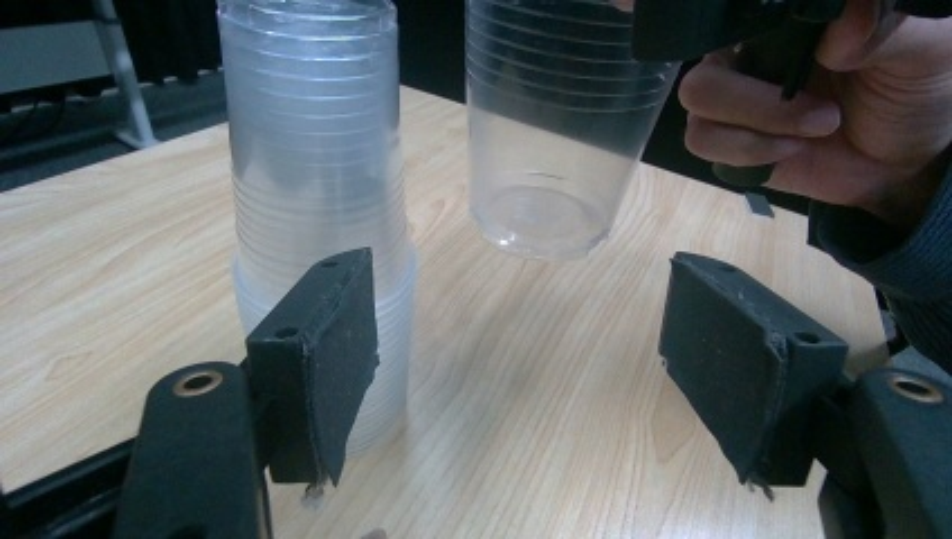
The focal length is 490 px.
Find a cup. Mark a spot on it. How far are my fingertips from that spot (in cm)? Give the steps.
Where the fingertips would meet: at (517, 302), depth ≈ 11.4 cm
Cup: at (564, 97), depth ≈ 12.4 cm
Ahead = object depth - fingertip depth = 12.4 - 11.4 = 1.0 cm
Right of the fingertips ≈ 1.3 cm
Down from the fingertips ≈ -5.1 cm
Total distance = √(ahead² + right² + down²) = √(1.0² + 1.3² + (-5.1)²) = 5.4 cm
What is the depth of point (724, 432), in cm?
8.4
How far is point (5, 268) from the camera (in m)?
0.294
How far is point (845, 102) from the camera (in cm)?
18.6
